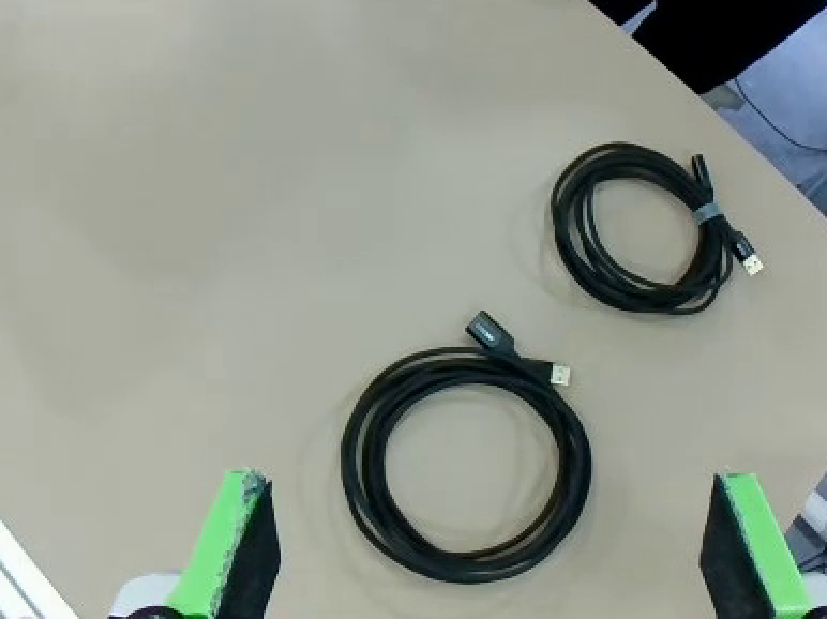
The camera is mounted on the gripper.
Q: Which way, right or left in the image, would the small tied coil located at <714, 230> be shoved if the larger loose coil located at <575, 465> were pushed straight into it?
A: Right.
Q: I want a half-size crop that includes the small tied coil located at <714, 230>. Which half do I discard, left or right?
A: Left.
Q: If you slide a card upward over the picture from the bottom, which of the larger loose coil located at <575, 465> or the small tied coil located at <714, 230> disappears later?
A: The small tied coil.
